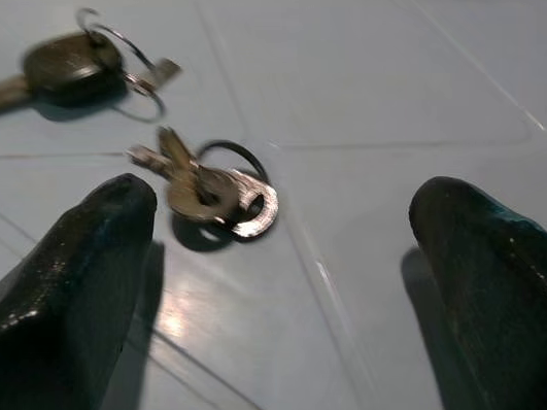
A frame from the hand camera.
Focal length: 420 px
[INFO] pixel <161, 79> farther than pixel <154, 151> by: 2.3 cm
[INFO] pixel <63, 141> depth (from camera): 12.7 cm
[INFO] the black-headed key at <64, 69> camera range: 13.2 cm
